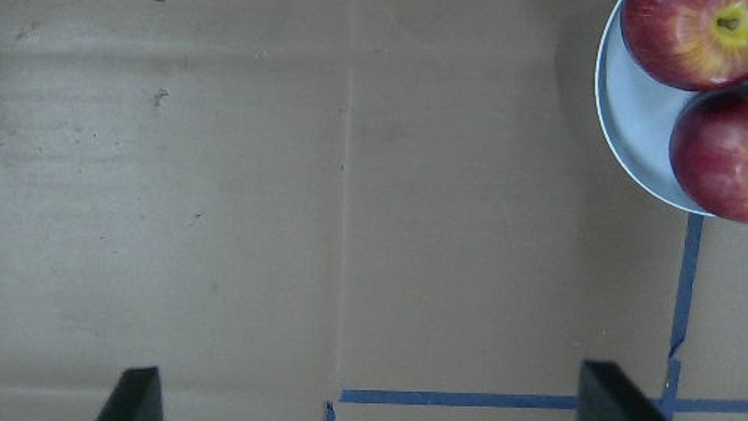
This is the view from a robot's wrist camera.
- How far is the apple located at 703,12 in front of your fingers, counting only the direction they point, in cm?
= 20.9
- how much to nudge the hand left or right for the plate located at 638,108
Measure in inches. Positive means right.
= 7.4
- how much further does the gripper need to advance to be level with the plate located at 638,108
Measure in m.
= 0.276
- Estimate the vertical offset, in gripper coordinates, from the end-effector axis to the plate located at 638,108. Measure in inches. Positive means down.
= -1.9
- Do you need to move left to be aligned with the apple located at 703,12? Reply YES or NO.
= NO.
